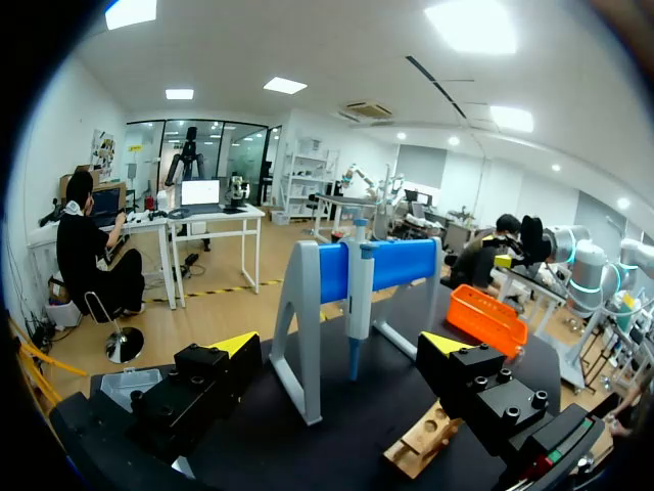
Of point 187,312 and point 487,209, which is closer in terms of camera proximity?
point 187,312

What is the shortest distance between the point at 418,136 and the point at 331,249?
5.409 m

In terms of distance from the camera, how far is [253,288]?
6.465ft

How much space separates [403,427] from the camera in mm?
275

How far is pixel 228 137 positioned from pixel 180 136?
4.277ft

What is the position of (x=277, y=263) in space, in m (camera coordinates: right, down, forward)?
(-0.727, 0.088, 2.562)

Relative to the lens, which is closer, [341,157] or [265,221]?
[265,221]

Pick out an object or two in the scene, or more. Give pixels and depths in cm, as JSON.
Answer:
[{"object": "pipette", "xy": [357, 299], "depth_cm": 25.0}]

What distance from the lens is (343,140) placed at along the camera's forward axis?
15.967 feet

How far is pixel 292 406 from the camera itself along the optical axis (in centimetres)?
29.4

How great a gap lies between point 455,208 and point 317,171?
3539 mm

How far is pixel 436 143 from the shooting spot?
14.827 ft

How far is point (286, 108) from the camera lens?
408.2cm

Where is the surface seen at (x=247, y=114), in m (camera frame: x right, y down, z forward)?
(-2.312, -3.661, 4.365)

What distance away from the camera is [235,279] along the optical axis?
2.054 meters

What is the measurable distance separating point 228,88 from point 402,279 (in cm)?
439.9

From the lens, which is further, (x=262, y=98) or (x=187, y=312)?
(x=262, y=98)

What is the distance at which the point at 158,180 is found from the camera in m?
3.658
